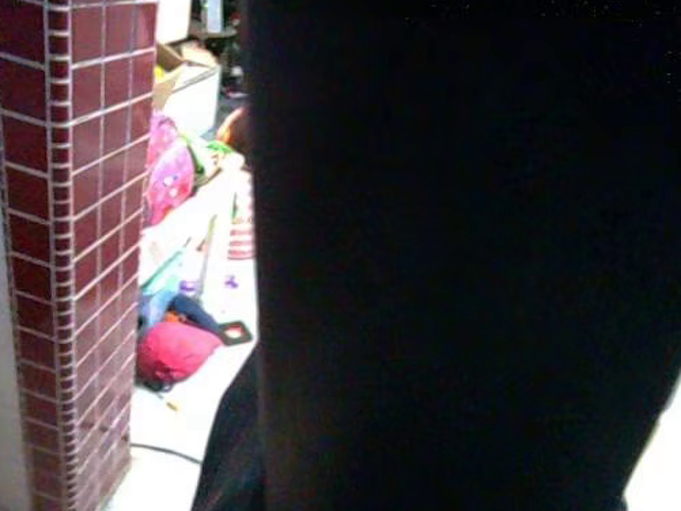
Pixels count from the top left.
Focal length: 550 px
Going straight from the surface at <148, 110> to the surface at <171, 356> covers 24.7in.
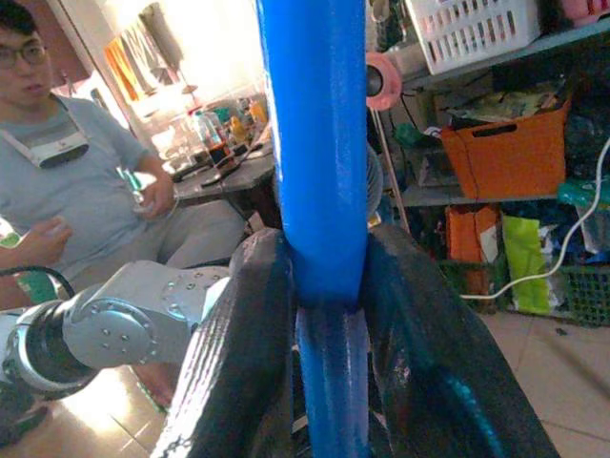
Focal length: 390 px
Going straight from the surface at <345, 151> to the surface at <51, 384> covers 12.0in.
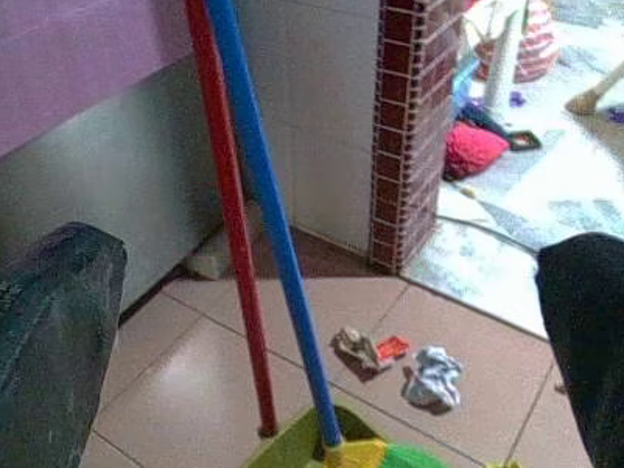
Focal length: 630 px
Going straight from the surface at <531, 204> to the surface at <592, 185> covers 6.4in.
